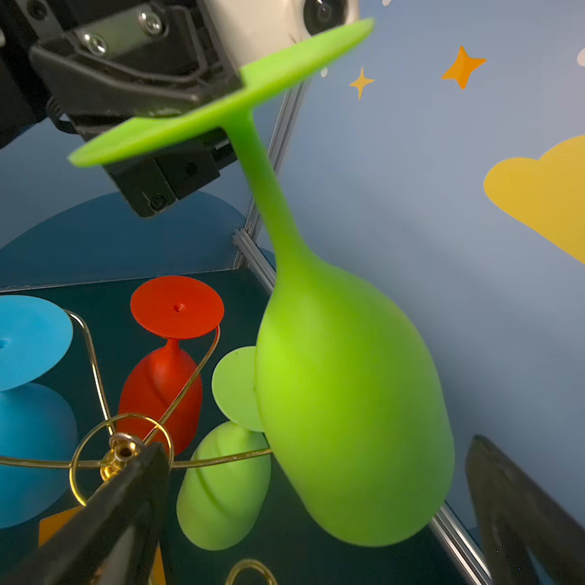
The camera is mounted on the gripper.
Q1. Check the distance from my fingertips to the rack @ (122, 451). [cm] Format: JSON
A1. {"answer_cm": 17.0}

Q2. Tell me the along-axis distance from the gripper's tips to the bowl @ (345, 405). [cm] Format: JSON
A2. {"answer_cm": 2.0}

Q3. I need to line up with the bowl @ (345, 405). How far sideways? [cm] Format: JSON Use signs: + is left.
A3. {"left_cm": -1.3}

